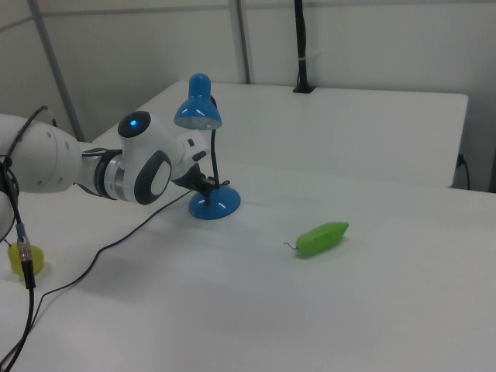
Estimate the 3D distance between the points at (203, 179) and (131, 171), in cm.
24.3
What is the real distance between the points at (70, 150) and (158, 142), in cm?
23.5
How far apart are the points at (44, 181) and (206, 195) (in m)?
0.546
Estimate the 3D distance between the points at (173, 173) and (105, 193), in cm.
15.2
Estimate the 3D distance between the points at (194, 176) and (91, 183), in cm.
23.7
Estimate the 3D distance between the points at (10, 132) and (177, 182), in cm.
47.2
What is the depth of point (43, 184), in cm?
69.7
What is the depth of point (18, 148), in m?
0.642
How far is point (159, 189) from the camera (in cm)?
93.8
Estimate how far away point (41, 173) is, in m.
0.682
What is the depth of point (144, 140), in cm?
90.2
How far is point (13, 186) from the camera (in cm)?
62.0
